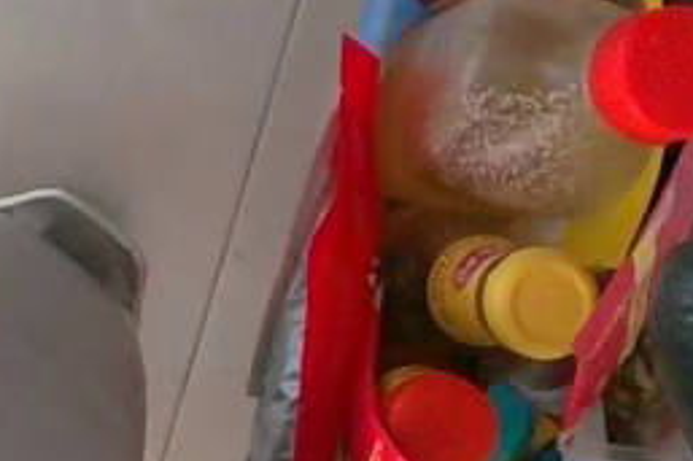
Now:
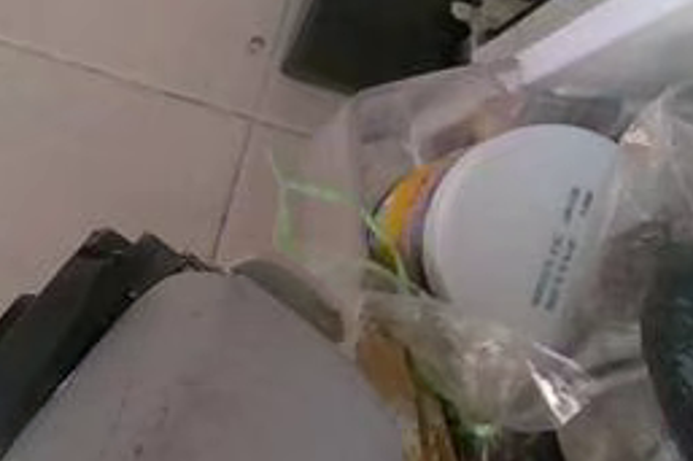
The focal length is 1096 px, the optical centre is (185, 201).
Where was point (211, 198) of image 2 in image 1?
out of view
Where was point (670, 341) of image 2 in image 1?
on the gripper
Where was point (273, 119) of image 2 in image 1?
out of view
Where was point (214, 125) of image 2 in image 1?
out of view
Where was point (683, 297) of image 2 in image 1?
on the gripper
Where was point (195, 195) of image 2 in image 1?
out of view
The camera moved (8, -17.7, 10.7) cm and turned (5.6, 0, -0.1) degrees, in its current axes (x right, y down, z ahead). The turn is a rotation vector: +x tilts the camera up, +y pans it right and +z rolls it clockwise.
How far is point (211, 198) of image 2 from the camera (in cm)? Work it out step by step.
In image 1: out of view, so can't triangulate
Depth by eye ~ 56.6 cm
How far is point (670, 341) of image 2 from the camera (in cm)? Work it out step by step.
In image 1: it moves with the camera, so can't triangulate
Depth by eye ~ 9.6 cm
